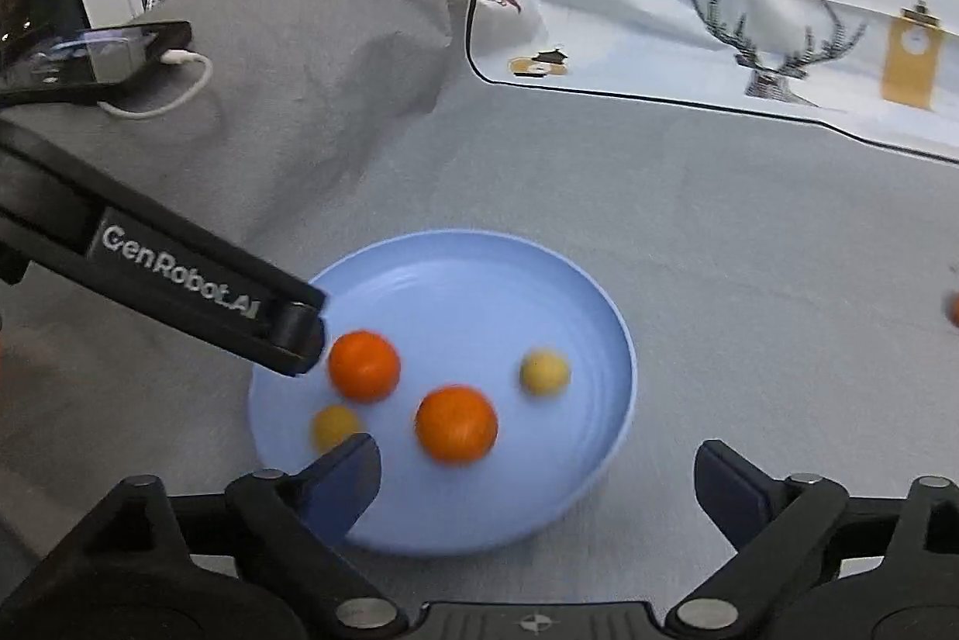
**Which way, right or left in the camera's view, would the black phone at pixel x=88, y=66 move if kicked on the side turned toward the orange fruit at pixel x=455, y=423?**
Left.

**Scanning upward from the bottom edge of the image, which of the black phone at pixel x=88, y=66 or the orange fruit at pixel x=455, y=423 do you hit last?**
The black phone.

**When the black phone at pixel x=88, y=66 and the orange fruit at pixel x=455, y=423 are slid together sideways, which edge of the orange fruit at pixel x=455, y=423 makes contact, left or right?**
Left.

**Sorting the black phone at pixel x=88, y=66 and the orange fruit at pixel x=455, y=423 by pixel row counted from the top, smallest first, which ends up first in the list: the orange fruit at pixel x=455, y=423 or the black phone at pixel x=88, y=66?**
The black phone.

